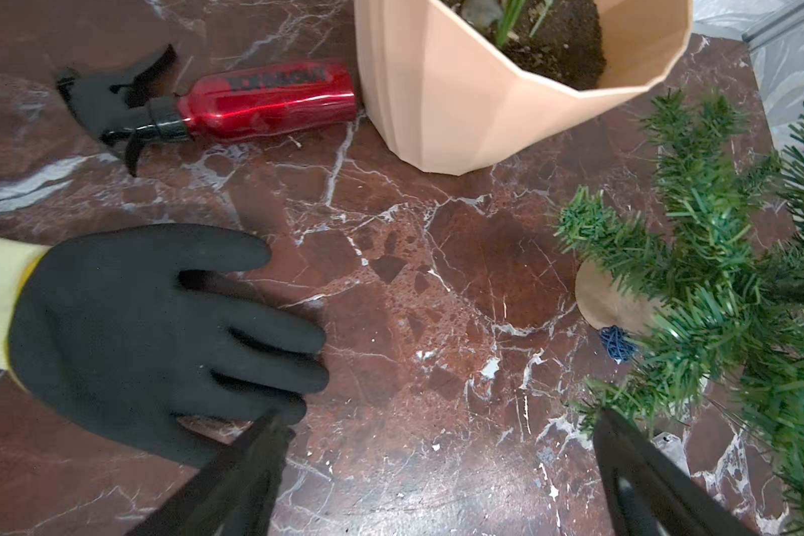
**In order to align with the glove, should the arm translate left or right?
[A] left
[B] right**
A

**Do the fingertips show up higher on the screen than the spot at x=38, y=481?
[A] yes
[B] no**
A

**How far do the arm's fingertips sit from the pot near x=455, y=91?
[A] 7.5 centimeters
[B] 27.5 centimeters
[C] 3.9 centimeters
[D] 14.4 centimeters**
D

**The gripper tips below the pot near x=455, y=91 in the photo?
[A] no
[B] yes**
B

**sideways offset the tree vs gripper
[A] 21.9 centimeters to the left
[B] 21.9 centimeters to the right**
B

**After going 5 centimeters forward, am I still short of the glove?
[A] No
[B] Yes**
B

